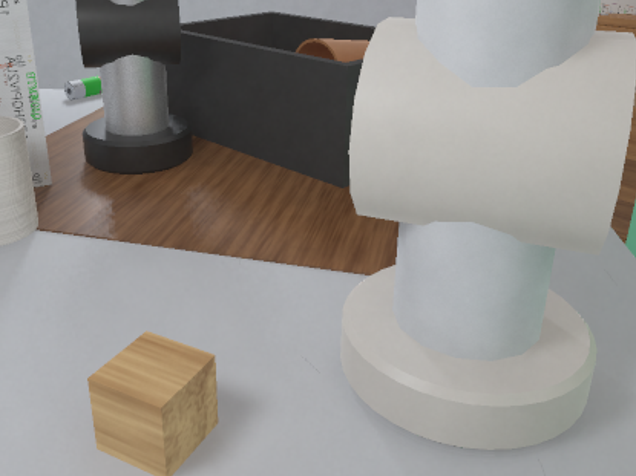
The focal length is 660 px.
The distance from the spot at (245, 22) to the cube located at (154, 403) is 66 cm.
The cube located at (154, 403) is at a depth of 30 cm.
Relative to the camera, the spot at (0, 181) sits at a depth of 50 cm.
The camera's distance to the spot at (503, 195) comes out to 30 cm.
